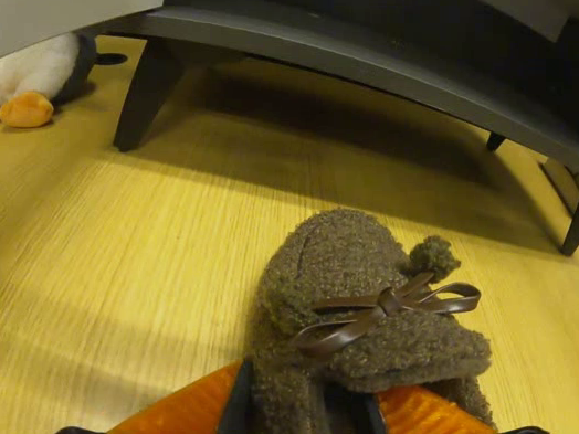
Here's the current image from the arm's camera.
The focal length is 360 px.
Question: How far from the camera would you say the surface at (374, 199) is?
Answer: 280 mm

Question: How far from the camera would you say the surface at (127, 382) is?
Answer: 124 mm

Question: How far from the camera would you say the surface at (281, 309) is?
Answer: 132 mm

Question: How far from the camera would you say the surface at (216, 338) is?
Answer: 155 mm

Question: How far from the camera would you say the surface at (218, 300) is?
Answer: 171 mm

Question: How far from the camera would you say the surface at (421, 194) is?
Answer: 310 mm

